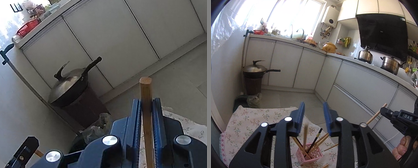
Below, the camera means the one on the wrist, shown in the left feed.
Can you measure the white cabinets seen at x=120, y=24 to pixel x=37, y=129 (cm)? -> About 85.3 cm.
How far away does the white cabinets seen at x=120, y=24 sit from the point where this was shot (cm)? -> I'd say 117.0 cm.
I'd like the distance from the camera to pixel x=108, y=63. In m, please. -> About 1.299 m from the camera.
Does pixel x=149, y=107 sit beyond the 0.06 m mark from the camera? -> Yep.
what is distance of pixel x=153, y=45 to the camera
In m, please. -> Estimated at 1.244 m.
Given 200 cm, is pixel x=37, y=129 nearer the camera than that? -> Yep.
